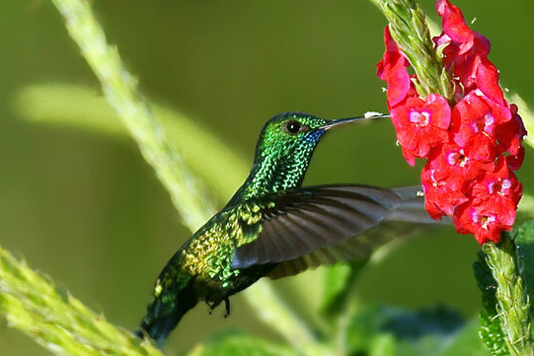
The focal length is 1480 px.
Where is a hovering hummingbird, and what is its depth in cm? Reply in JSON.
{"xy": [278, 225], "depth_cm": 43.1}
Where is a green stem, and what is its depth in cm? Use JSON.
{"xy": [522, 344], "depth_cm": 35.4}
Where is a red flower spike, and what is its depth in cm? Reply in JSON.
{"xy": [460, 132], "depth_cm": 33.8}
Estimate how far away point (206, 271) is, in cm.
44.8
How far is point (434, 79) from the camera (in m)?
0.333
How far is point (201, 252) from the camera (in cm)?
44.6
